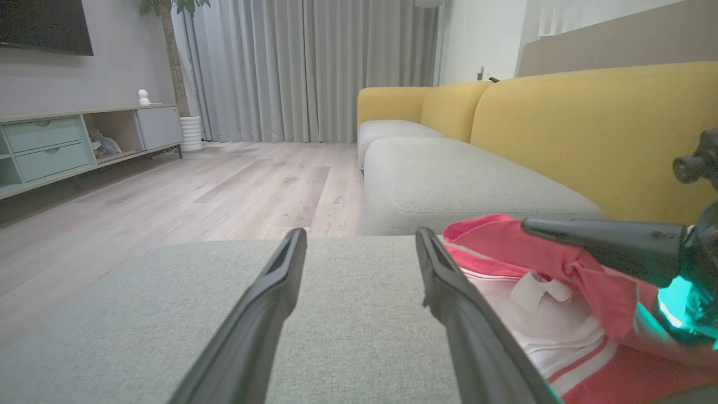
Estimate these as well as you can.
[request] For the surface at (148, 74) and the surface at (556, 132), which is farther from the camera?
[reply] Probably the surface at (148, 74).
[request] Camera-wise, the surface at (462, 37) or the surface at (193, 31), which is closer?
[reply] The surface at (462, 37) is closer.
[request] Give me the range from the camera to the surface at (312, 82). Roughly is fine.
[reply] Somewhere near 3.3 meters.
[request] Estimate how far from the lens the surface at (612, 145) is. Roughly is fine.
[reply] About 0.7 meters.
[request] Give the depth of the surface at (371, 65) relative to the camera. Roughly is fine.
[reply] The depth is 3.3 meters.
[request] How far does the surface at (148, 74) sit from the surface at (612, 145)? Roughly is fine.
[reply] About 3.5 meters apart.
